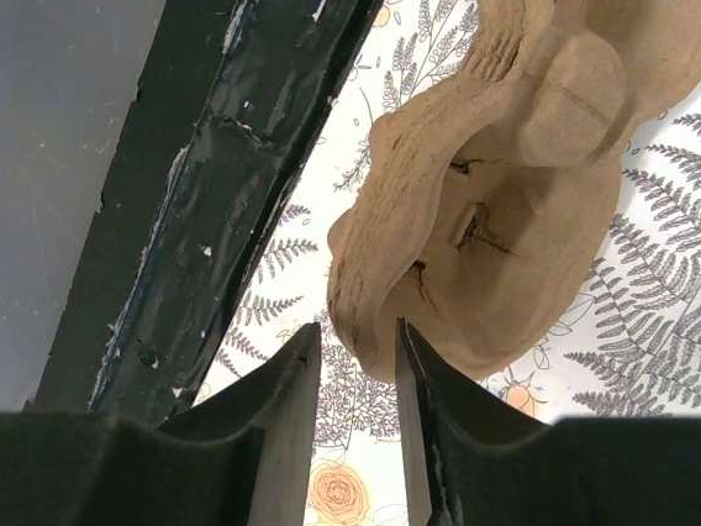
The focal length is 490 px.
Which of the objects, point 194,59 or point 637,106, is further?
point 194,59

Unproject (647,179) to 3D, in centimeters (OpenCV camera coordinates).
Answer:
(11.9, -3.3, 19.0)

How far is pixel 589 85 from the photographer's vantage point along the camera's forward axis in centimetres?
14.2

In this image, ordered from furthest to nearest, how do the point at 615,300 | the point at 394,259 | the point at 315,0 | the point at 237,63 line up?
1. the point at 237,63
2. the point at 315,0
3. the point at 615,300
4. the point at 394,259

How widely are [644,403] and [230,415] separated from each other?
0.188 m

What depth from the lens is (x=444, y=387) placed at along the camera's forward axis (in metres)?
0.093

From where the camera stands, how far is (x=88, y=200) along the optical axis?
0.338 meters

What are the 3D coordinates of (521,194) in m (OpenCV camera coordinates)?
(0.069, -0.028, 0.194)

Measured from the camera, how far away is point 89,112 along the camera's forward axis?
1.079 feet

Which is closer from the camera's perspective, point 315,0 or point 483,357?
point 483,357

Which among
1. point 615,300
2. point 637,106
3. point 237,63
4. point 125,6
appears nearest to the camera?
point 637,106

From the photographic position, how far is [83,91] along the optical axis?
12.99 inches

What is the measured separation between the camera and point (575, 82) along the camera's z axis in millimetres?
140

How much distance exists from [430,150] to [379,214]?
2.2 centimetres

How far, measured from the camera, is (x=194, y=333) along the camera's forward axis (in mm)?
310

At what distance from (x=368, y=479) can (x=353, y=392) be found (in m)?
0.049

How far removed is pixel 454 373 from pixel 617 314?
133 mm

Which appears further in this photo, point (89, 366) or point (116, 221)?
point (89, 366)

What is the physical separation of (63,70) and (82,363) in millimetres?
207

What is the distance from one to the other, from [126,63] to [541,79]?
0.886 feet

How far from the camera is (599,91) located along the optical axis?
0.477 ft

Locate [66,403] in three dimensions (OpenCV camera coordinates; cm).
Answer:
(-21.7, 10.7, 37.0)

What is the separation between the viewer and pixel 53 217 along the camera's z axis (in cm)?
35.6
